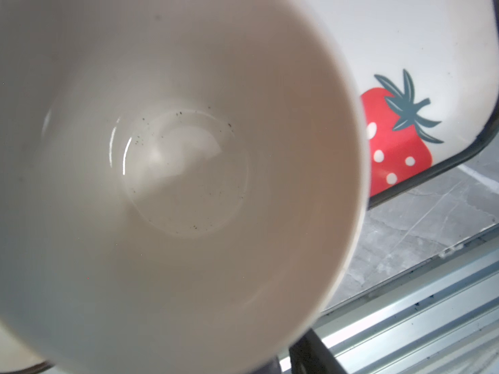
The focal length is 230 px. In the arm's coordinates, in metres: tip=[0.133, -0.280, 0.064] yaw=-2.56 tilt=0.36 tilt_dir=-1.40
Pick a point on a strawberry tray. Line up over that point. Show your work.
Strawberry tray: at (420, 52)
Spot straight below the gripper: (212, 271)
Offset right in the picture ≈ 0.126 m
Offset up in the picture ≈ 0.126 m
Picture right, in the arm's axes = (cos(yaw), sin(yaw)) = (cos(-2.56), sin(-2.56)) = (-0.836, -0.549)
Picture up, in the arm's axes = (-sin(yaw), cos(yaw)) = (0.549, -0.836)
Move = offset right · picture right + offset up · picture up = 0.126 · (-0.836, -0.549) + 0.126 · (0.549, -0.836) = (-0.036, -0.175) m
New position = tip + move = (0.133, -0.280) + (-0.036, -0.175) = (0.097, -0.455) m
Length of the move = √((-0.036)² + (-0.175)²) = 0.179 m
Lined up before moving (within 0.02 m)? 0.179 ≥ 0.02, so no
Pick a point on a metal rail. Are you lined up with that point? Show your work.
Metal rail: at (437, 308)
Spot straight below the gripper: (212, 271)
Offset right in the picture ≈ 0.178 m
Offset up in the picture ≈ -0.042 m
Picture right, in the arm's axes = (cos(yaw), sin(yaw)) = (cos(-2.56), sin(-2.56)) = (-0.836, -0.549)
Picture up, in the arm's axes = (-sin(yaw), cos(yaw)) = (0.549, -0.836)
Move = offset right · picture right + offset up · picture up = 0.178 · (-0.836, -0.549) + (-0.042) · (0.549, -0.836) = (-0.172, -0.063) m
New position = tip + move = (0.133, -0.280) + (-0.172, -0.063) = (-0.039, -0.343) m
Length of the move = √((-0.172)² + (-0.063)²) = 0.183 m
Lined up (within 0.02 m)? 0.183 ≥ 0.02, so no
